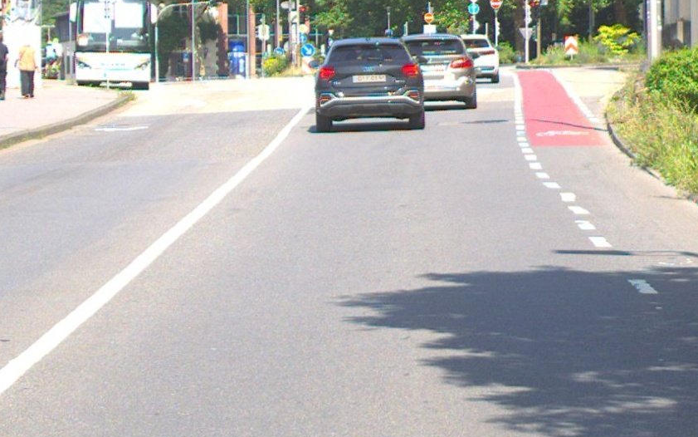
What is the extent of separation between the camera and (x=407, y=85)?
4500 centimetres

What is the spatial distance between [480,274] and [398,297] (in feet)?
5.33

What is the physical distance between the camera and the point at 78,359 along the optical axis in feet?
44.9

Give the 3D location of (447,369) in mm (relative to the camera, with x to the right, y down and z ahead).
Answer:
(455, 688, 13105)

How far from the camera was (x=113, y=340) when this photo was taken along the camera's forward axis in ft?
47.3

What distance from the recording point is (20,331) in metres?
15.1

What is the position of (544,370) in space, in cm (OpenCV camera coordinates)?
(89, 69, 1301)

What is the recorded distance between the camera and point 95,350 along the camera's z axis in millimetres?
14073

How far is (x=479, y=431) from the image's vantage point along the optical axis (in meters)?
11.0

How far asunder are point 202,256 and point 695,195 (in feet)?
25.3

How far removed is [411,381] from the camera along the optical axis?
12636 mm

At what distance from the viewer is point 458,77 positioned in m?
56.0

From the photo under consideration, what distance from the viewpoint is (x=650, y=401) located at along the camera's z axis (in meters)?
11.9

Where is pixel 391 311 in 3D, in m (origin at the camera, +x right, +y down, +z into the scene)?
(0.23, 0.51, 15.72)
